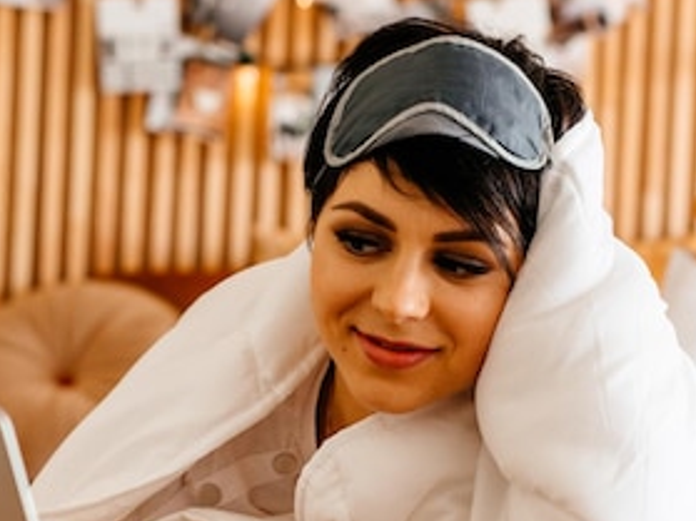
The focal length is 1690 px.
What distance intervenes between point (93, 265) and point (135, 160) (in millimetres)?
258

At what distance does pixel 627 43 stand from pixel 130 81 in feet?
4.00

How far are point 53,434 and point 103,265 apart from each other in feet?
2.16

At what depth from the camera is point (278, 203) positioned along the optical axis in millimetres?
3956

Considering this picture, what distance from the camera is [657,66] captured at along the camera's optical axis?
4.18 m

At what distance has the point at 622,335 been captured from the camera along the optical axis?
1316mm

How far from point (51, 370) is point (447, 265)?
2297mm

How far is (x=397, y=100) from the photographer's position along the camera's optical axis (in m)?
1.35

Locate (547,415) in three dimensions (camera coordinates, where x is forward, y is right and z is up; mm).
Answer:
(1275, 151, -117)

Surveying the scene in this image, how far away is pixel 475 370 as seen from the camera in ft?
4.57

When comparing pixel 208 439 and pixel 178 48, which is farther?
pixel 178 48

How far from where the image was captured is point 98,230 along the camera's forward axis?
12.6 feet

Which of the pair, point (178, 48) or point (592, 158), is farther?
point (178, 48)

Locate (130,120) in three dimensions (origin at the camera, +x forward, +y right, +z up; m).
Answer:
(3.88, -0.50, 0.32)

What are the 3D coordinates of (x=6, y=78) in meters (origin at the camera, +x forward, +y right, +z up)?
(3.80, -0.76, 0.41)

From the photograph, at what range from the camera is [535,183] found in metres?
1.39

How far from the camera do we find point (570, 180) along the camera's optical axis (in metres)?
1.39

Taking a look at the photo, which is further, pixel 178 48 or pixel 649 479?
pixel 178 48

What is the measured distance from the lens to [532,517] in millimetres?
1262

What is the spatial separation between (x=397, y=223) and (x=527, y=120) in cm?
14

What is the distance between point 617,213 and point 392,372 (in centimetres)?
284
